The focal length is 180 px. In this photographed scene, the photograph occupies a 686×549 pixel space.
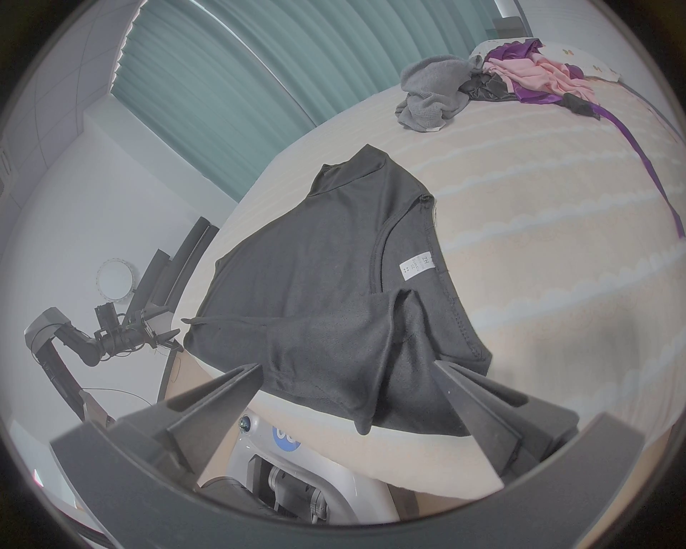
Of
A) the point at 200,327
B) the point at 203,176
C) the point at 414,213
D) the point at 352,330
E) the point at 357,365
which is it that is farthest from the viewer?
the point at 203,176

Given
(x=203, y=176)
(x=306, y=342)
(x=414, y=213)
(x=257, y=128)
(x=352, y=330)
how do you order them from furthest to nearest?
(x=203, y=176), (x=257, y=128), (x=414, y=213), (x=306, y=342), (x=352, y=330)

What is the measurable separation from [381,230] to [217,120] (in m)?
2.302

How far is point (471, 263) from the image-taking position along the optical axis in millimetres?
140

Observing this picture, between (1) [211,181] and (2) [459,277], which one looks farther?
(1) [211,181]

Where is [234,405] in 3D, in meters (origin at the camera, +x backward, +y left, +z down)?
(-0.062, 0.046, 0.055)

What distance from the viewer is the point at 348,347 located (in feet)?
0.474

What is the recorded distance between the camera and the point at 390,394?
11.5 cm

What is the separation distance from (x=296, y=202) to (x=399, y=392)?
430mm

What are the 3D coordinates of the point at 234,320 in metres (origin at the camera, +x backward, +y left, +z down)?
(-0.298, 0.194, 0.083)

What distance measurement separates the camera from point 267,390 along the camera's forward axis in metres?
0.181

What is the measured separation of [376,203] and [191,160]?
2.857 m

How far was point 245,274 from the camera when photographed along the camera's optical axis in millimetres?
372

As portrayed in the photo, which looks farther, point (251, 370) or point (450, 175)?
point (450, 175)

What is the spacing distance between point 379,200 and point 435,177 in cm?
8.2

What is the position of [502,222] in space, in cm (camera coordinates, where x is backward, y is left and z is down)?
(-13.6, -15.1, -4.9)

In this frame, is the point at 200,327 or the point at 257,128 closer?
the point at 200,327

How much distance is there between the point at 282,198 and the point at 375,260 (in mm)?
436

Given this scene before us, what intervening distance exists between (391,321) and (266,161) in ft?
7.428

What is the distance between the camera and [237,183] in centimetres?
210.7

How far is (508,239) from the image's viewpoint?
0.418ft

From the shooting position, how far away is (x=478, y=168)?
17.8 cm

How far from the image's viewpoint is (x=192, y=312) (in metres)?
0.510
